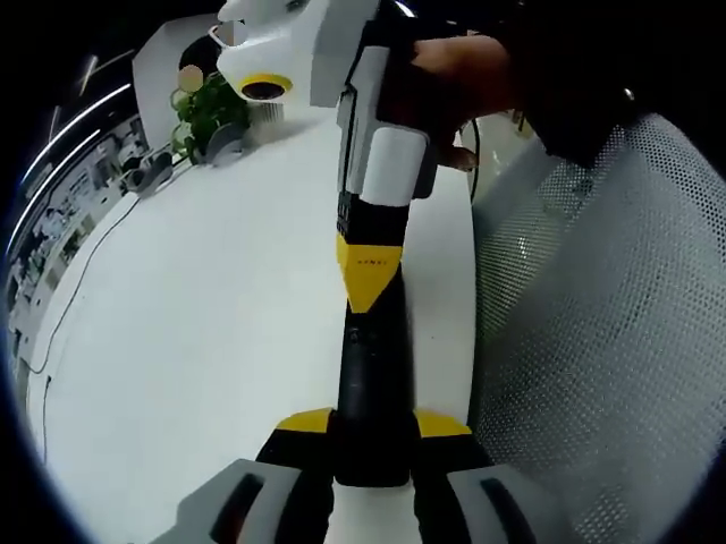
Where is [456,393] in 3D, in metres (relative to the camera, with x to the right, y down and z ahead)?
(0.049, 0.062, 0.129)

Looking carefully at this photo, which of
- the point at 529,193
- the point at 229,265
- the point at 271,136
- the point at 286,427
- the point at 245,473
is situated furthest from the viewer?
the point at 271,136

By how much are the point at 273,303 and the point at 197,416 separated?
10.8 cm

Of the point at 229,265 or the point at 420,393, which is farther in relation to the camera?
the point at 229,265

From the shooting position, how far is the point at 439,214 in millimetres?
237

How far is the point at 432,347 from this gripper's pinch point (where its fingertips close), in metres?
0.049

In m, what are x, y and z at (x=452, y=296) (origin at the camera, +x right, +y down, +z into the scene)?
(0.058, 0.004, 0.173)

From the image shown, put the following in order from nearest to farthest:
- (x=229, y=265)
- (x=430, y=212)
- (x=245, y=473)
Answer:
(x=245, y=473), (x=229, y=265), (x=430, y=212)

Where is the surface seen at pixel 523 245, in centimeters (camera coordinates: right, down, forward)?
(11.8, -3.6, 16.1)

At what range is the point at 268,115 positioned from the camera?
1.315 ft

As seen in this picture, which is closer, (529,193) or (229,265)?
(529,193)

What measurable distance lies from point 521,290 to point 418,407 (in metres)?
0.107

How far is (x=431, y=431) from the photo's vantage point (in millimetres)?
83

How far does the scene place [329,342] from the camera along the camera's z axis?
0.508ft

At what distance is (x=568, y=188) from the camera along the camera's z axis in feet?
0.394

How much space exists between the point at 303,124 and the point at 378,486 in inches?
29.43

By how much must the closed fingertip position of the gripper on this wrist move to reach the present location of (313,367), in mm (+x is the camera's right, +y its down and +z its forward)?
(-36, -1, 20)

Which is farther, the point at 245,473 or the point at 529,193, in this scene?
the point at 529,193

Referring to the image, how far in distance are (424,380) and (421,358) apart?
14 mm

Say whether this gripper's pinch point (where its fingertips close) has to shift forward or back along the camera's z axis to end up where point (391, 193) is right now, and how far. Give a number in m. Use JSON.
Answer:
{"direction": "back", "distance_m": 0.046}

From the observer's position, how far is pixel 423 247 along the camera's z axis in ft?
0.677

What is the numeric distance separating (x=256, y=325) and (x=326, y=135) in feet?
1.496

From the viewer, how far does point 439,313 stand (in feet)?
0.541

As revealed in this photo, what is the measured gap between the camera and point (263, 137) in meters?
0.441

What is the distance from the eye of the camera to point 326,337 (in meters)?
0.157

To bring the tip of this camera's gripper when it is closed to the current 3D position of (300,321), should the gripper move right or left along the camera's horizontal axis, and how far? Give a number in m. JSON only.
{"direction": "left", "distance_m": 0.051}

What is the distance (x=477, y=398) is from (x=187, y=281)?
27.5cm
